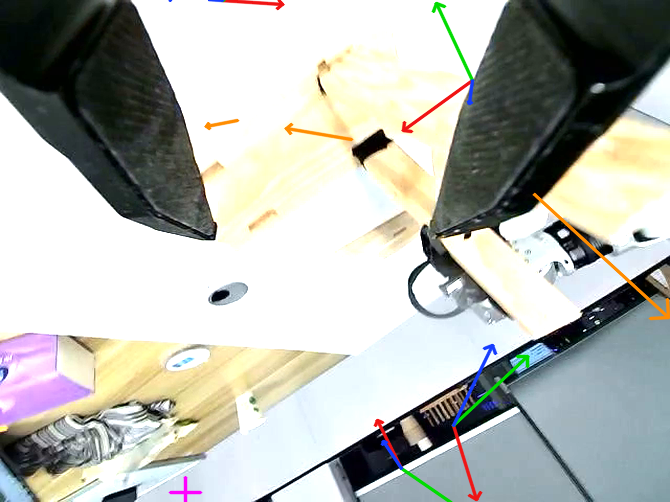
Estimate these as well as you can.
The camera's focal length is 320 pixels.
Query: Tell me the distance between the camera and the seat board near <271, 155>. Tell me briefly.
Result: Estimated at 11.2 inches.
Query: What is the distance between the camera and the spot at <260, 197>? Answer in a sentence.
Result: I'd say 12.5 inches.
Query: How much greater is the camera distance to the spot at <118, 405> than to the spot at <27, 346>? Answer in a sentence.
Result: The spot at <118, 405> sits 9.5 inches further back.
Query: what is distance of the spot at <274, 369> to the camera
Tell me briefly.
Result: Depth: 33.9 inches.
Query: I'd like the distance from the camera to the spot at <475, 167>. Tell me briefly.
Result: About 2.9 inches.
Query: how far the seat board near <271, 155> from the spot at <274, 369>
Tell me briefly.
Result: ~28.5 inches
